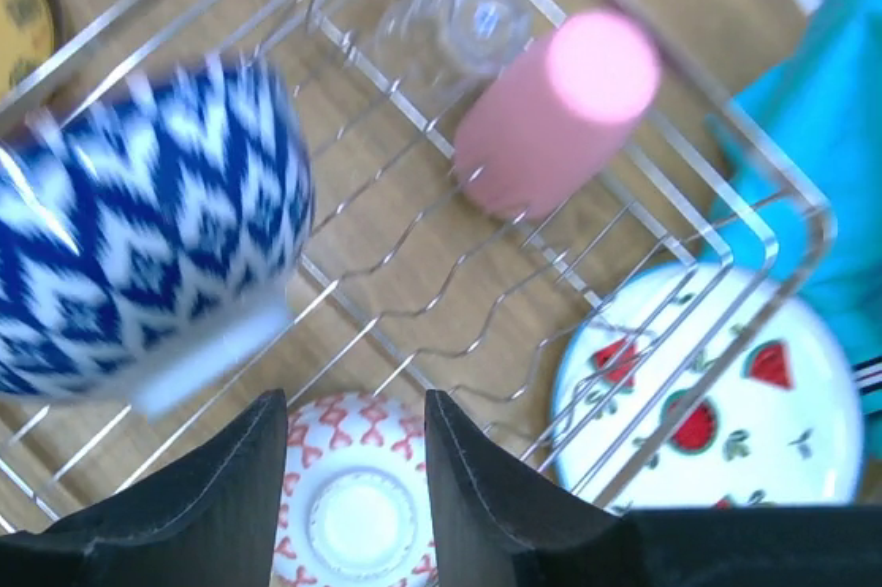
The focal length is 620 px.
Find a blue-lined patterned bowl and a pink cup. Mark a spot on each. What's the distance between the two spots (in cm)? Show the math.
Blue-lined patterned bowl: at (130, 239), depth: about 12.0 cm
Pink cup: at (567, 105), depth: about 27.2 cm
Offset in the image plane: about 15.3 cm
Depth offset = 27.2 - 12.0 = 15.2 cm
Straight-line distance = sqrt(offset in the image plane^2 + depth offset^2) = sqrt(15.3^2 + 15.2^2) = 21.6 cm
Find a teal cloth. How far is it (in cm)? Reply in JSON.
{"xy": [816, 102], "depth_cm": 31.3}
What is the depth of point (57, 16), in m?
0.370
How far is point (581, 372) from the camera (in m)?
0.384
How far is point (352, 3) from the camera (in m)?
0.399
